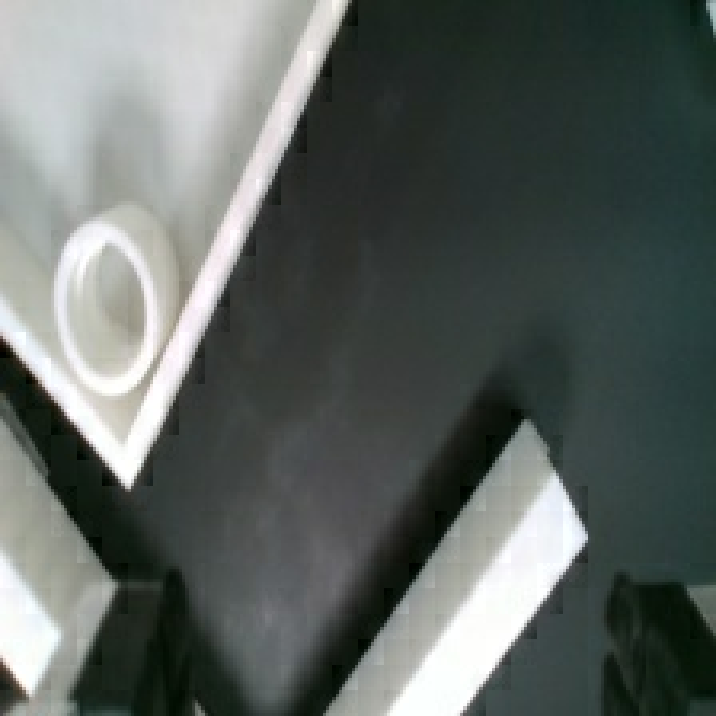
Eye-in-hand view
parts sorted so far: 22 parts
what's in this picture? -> a dark surface with a white tray holding a white ring, a long white block-like piece, and parts of a gripper at the bottom edge.
What distance is there between the white strip at (x=497, y=592) and the spot at (x=468, y=279)? Tell me briefly. -> Estimated: 6.6 centimeters.
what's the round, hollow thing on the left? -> a white ring, like a tape roll
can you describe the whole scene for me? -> a close-up view looks onto a dark, slightly smudged surface. a white tray or box with a raised rim comes in from the upper left with a white ring in its corner, and a long white bar-shaped piece sticks in from the bottom. dark gripper parts show near the bottom left and bottom right.
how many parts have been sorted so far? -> 22 parts
How far away does the spot at (x=468, y=279) sit from the point where this was shot? Tell me briefly. -> 19.6 centimeters from the camera.
How far is the point at (x=113, y=295) from where the picture was taken? Tell me briefly. -> About 18.4 centimeters.
What's the camera depth reading for the white strip at (x=497, y=592)? Tell me briefly. -> Around 18.0 centimeters.
